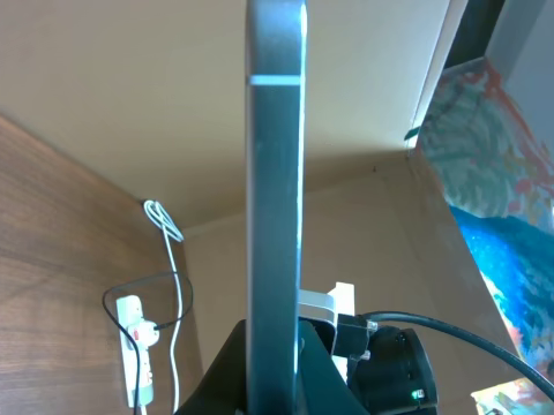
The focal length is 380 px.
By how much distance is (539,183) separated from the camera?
7.551ft

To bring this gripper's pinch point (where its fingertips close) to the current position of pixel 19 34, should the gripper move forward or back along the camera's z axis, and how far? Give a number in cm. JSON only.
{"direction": "forward", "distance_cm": 37.7}

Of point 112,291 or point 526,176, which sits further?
point 526,176

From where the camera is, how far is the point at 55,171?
668 millimetres

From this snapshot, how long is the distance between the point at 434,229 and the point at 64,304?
857mm

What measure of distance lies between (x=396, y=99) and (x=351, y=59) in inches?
8.22

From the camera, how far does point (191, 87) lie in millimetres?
636

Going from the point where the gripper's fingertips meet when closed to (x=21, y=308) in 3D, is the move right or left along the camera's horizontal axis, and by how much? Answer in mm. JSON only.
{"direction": "left", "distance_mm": 354}

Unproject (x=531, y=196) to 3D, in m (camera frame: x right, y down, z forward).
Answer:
(1.579, -0.068, 2.295)

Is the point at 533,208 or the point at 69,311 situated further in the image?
the point at 533,208

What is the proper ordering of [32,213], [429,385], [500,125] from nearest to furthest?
[429,385] < [32,213] < [500,125]

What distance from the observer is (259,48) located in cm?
5.6

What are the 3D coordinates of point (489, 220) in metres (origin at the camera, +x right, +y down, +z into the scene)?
(1.323, 0.083, 2.306)

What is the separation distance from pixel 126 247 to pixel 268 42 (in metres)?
0.840

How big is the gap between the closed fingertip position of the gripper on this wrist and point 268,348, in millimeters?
31

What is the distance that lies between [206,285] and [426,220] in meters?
0.639

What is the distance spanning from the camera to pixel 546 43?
7.540 ft

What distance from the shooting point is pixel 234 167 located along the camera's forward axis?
0.912 m

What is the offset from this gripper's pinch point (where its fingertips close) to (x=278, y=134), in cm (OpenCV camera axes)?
(0.1, -4.6, -3.6)

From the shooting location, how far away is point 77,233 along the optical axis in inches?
26.65

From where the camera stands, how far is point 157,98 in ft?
2.100

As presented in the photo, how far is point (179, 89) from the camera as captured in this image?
634 millimetres

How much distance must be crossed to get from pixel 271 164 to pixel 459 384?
40.09 inches

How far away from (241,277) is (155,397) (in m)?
0.390

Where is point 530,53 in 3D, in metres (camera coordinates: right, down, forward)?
(1.647, -1.002, 2.402)

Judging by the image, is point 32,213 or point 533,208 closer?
point 32,213

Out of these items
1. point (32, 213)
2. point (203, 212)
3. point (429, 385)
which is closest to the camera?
point (429, 385)
